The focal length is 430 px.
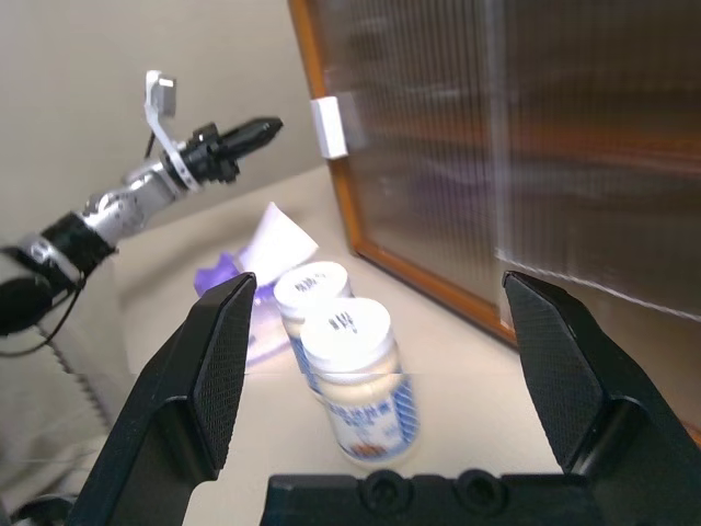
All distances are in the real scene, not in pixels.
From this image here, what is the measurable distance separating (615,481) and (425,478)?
0.033m

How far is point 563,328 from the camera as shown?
0.081 m

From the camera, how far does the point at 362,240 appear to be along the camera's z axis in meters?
0.484

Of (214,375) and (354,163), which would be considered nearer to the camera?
(214,375)

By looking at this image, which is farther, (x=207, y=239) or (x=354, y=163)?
(x=207, y=239)

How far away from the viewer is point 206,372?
0.240 ft

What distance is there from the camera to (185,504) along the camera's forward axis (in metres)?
0.074

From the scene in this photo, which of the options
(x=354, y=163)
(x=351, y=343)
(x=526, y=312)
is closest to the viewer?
(x=526, y=312)

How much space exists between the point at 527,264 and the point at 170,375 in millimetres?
275

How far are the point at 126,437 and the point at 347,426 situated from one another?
0.215m

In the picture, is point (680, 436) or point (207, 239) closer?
point (680, 436)

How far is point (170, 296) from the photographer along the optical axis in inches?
20.37

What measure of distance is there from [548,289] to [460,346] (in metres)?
0.278

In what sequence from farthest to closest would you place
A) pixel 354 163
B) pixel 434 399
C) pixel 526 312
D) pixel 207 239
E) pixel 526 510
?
pixel 207 239
pixel 354 163
pixel 434 399
pixel 526 312
pixel 526 510

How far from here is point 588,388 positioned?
0.233 ft

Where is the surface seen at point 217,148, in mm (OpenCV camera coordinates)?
(-141, -126, 477)

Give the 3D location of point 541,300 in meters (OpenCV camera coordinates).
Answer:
(0.042, 0.008, 0.091)

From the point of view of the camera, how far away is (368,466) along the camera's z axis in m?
0.274

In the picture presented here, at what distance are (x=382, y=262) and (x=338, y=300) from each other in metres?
0.178

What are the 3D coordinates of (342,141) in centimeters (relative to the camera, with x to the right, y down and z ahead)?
(-0.2, -11.9, 42.8)

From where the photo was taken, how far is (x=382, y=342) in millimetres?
246

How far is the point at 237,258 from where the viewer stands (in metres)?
0.551

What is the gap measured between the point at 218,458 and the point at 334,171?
1.282 ft
